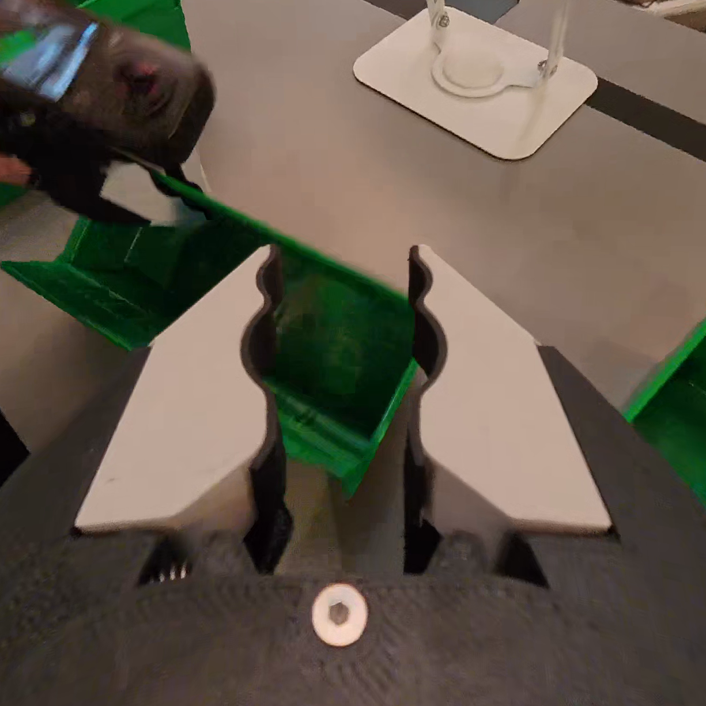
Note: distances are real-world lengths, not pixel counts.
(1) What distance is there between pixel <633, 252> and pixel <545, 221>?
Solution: Around 74 millimeters
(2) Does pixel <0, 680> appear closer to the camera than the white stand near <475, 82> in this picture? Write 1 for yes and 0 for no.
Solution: 1
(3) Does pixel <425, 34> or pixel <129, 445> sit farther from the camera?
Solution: Pixel <425, 34>
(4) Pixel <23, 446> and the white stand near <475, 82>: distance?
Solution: Around 526 millimeters
